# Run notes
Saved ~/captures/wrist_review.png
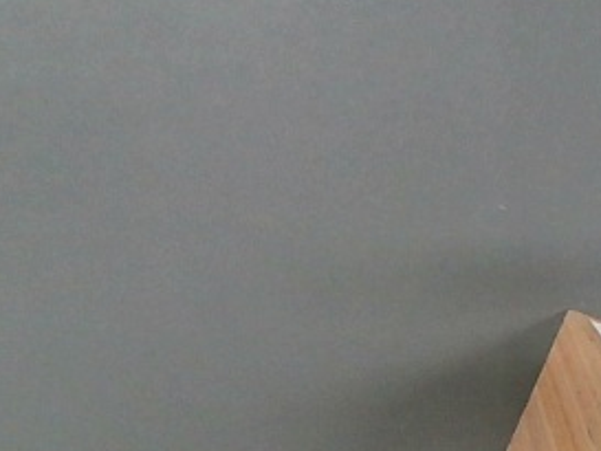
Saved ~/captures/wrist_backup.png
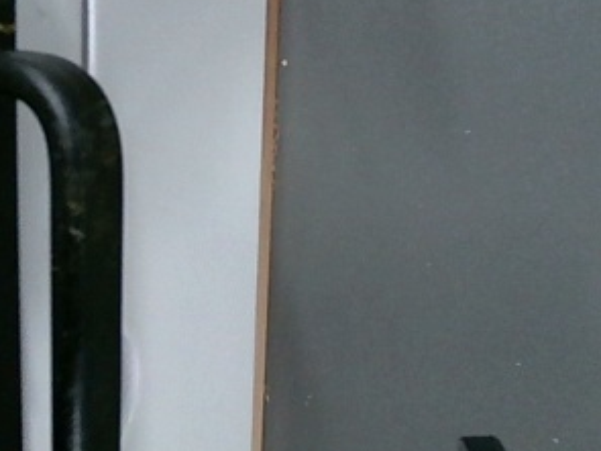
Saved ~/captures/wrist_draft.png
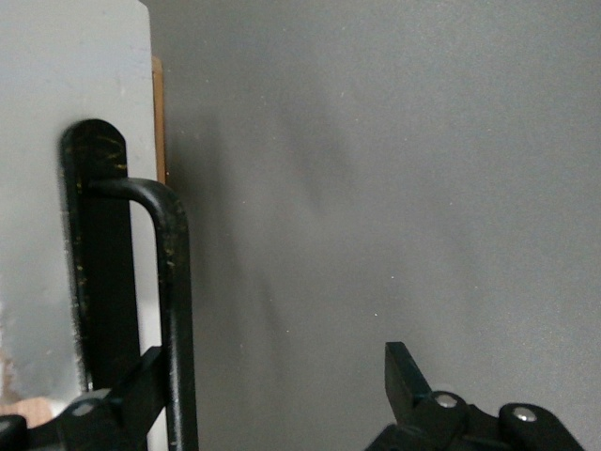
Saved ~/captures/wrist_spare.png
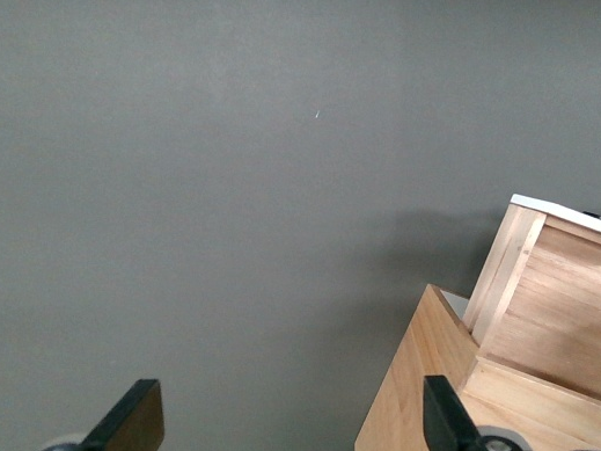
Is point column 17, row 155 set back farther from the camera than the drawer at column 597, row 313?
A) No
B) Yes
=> B) Yes
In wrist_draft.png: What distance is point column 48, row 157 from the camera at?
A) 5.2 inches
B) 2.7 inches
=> A) 5.2 inches
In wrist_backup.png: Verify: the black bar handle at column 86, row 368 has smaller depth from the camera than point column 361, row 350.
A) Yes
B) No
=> A) Yes
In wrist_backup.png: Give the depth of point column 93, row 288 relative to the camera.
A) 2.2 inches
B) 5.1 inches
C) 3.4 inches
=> B) 5.1 inches
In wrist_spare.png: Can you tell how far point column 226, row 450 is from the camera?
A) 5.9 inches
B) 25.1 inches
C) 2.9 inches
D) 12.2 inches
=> B) 25.1 inches
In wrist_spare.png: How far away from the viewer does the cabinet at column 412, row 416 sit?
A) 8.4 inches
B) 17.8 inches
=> B) 17.8 inches
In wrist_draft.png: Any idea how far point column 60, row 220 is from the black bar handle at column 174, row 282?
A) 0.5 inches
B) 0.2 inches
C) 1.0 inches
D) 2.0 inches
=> D) 2.0 inches
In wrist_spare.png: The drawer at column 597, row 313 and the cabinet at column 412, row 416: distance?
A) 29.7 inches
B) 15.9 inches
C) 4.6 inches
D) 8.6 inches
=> D) 8.6 inches
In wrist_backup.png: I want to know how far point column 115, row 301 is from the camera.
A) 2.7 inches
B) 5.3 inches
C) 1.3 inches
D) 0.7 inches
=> B) 5.3 inches
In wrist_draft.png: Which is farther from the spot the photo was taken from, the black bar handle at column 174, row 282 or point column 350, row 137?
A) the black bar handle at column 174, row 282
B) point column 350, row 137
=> B) point column 350, row 137
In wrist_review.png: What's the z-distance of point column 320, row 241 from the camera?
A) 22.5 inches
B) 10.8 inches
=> A) 22.5 inches
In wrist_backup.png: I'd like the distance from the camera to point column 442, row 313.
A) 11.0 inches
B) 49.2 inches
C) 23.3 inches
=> A) 11.0 inches
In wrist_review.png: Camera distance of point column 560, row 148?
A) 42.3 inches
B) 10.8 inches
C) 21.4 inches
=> C) 21.4 inches
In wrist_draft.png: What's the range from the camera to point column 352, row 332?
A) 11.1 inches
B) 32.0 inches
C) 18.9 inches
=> A) 11.1 inches
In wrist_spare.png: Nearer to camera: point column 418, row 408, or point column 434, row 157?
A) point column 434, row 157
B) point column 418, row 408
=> B) point column 418, row 408
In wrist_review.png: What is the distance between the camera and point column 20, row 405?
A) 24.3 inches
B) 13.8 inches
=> A) 24.3 inches
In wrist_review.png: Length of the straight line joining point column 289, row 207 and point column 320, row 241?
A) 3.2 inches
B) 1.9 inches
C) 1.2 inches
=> C) 1.2 inches
